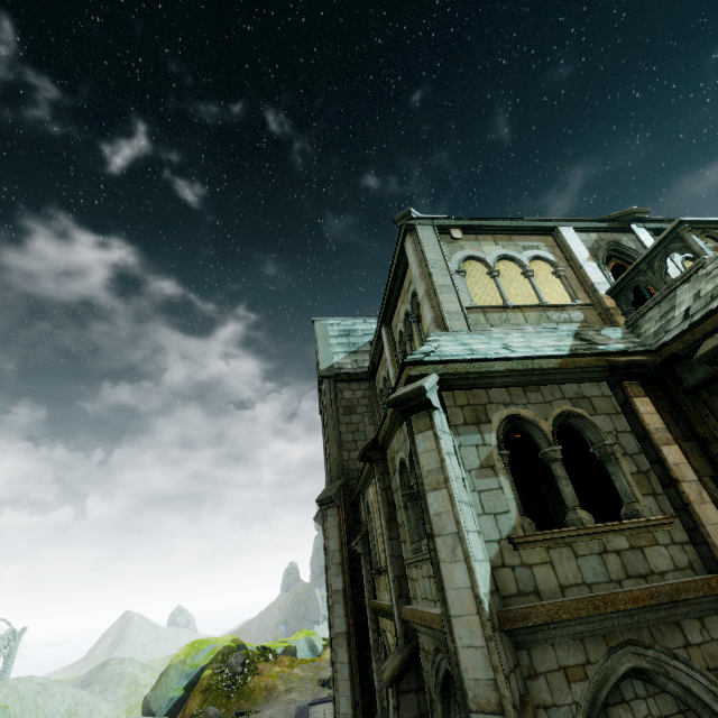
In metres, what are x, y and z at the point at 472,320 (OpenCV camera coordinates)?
(2.73, -0.93, 8.60)

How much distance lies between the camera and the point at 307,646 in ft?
111

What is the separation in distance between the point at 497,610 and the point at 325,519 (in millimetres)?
14119

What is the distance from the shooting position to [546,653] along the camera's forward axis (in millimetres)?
4355

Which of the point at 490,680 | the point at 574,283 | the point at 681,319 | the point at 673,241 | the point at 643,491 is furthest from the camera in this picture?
the point at 574,283

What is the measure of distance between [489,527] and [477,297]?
63.7 ft

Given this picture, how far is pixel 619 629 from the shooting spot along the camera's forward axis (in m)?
4.55

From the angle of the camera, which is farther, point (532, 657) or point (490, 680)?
point (532, 657)

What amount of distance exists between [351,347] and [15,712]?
62.8 metres

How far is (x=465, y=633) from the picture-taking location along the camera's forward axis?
14.0 ft

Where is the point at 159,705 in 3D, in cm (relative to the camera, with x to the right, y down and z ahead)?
(-1291, 2243, 2327)

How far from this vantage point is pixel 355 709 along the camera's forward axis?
35.9ft

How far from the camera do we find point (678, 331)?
6.32 meters

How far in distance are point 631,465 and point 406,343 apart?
7.68 metres

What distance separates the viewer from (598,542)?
5113 millimetres

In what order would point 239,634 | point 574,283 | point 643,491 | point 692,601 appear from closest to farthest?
1. point 692,601
2. point 643,491
3. point 574,283
4. point 239,634

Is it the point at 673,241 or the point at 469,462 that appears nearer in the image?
the point at 469,462

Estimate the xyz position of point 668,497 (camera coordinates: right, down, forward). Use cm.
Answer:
(480, 215, 557)

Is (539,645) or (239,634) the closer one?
(539,645)

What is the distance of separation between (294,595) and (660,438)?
84.4 meters

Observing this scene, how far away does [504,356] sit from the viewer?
20.6 feet

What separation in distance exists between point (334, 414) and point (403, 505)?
905cm

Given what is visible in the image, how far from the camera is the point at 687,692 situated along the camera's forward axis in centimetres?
450
